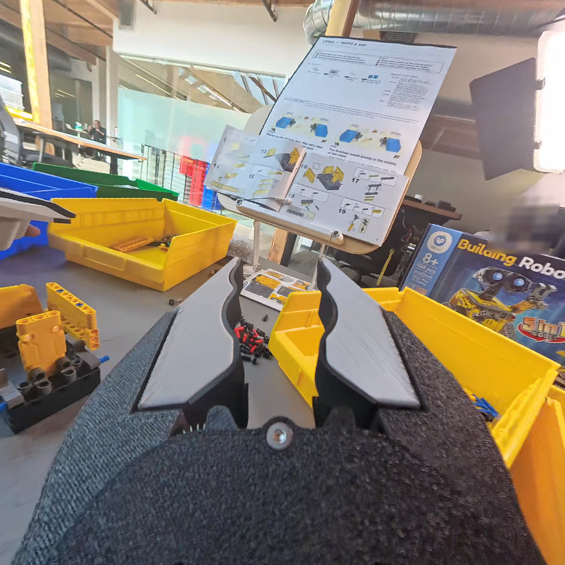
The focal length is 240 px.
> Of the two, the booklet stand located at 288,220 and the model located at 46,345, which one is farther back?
The booklet stand.
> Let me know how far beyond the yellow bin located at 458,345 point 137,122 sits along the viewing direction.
454.6 cm.
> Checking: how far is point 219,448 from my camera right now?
4.9 cm.
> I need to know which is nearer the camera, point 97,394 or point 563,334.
Point 97,394.
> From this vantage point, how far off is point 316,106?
45.8 cm.
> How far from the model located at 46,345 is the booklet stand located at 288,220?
33.6 cm.
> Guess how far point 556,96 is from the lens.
34.7 cm.
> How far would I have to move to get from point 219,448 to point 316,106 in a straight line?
56.0 cm.
